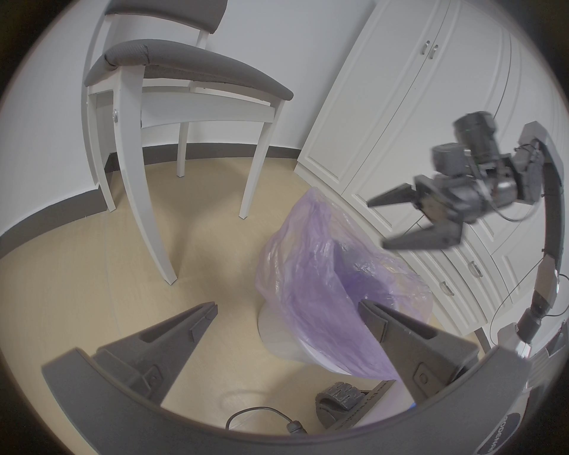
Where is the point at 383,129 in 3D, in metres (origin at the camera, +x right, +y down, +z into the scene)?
(0.481, -0.481, 0.590)

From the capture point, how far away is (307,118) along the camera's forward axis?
40.09 inches

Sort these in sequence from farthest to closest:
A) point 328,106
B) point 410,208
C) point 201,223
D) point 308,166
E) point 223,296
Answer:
1. point 308,166
2. point 328,106
3. point 410,208
4. point 201,223
5. point 223,296

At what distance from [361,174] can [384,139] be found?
0.218m

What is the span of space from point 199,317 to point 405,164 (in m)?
0.867

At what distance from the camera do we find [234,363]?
259mm

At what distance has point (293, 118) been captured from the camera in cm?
94.7

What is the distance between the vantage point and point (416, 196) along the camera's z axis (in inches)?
6.90

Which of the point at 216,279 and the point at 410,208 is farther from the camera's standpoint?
the point at 410,208

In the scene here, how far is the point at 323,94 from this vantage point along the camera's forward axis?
91.5cm

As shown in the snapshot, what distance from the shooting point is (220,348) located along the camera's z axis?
27.2 centimetres

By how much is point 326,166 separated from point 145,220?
0.910 m

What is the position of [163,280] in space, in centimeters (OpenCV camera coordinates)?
(-30.8, 13.2, 31.8)

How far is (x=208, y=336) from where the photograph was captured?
0.917 feet

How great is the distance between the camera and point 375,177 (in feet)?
2.285

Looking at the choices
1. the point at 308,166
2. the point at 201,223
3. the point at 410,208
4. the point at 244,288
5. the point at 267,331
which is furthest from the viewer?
the point at 308,166

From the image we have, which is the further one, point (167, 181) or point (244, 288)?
point (167, 181)

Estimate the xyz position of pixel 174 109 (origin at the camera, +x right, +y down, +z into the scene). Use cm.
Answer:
(-12.6, -13.7, 12.4)

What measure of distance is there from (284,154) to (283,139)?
13.7cm

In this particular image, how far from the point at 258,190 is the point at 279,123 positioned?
22.01 inches

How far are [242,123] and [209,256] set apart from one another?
0.774 metres

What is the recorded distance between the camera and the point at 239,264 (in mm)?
441

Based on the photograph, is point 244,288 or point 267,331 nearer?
point 267,331
